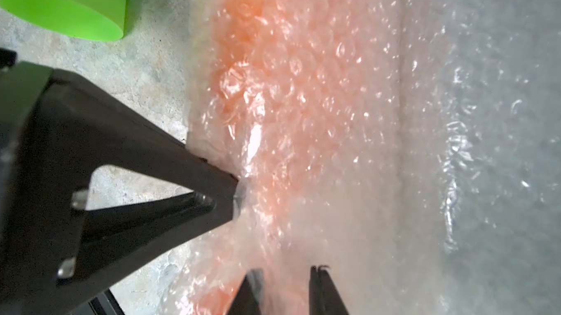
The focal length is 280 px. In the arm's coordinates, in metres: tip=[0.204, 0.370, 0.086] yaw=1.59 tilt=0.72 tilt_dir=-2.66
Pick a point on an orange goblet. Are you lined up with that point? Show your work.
Orange goblet: at (263, 24)
Where the gripper would land if lowered straight down: (326, 241)
Offset right in the image ≈ -0.007 m
Offset up in the image ≈ 0.090 m
Image right, in the arm's axes = (cos(yaw), sin(yaw)) = (cos(1.59), sin(1.59)) = (-0.019, 1.000)
Image up, in the arm's axes = (-sin(yaw), cos(yaw)) = (-1.000, -0.019)
Move = offset right × image right + offset up × image up = -0.007 × (-0.019, 1.000) + 0.090 × (-1.000, -0.019) = (-0.090, -0.009) m
New position = tip + move = (0.204, 0.370) + (-0.090, -0.009) = (0.114, 0.361) m
Length of the move = √((-0.090)² + (-0.009)²) = 0.090 m
Lined up (within 0.02 m)? 0.090 ≥ 0.02, so no
